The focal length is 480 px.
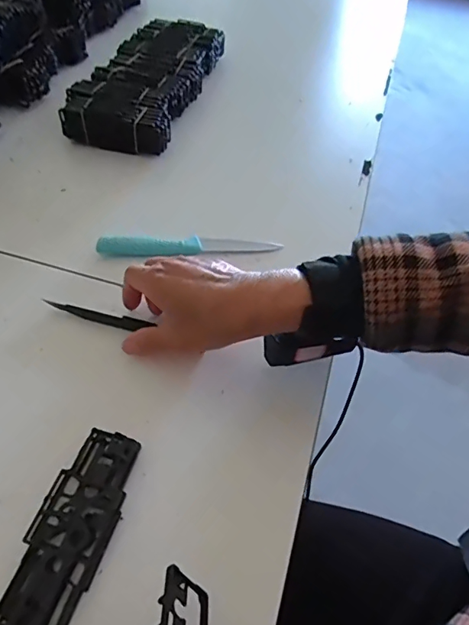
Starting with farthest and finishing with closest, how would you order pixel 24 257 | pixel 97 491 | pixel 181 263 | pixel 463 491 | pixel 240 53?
pixel 240 53 > pixel 463 491 > pixel 24 257 > pixel 181 263 > pixel 97 491

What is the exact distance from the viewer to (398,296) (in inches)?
12.06

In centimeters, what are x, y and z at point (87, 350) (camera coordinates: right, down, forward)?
(-12.4, 3.2, 40.3)

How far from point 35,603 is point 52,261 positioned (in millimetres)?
298

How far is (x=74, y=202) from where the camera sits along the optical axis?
1.743 ft

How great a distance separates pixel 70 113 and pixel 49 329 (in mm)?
311

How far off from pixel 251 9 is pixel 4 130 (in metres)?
0.973

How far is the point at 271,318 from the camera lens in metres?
0.329

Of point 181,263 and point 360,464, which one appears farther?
point 360,464

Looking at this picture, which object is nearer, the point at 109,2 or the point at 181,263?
the point at 181,263

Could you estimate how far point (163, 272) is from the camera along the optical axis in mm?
359

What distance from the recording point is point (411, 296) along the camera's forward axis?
30.5 cm

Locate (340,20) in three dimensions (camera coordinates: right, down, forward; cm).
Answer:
(29.9, -82.4, 134.7)

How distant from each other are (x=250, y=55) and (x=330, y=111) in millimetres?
307

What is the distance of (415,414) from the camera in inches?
44.98

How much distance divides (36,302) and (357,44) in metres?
1.337

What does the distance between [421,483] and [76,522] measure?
1.079 meters

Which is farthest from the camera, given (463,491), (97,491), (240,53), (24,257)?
(240,53)

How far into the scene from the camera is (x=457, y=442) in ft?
3.677

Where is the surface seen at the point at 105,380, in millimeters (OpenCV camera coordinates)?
(-106, 56, 392)

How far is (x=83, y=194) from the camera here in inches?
21.39

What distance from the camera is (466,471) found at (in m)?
1.131

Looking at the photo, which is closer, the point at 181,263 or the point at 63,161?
the point at 181,263
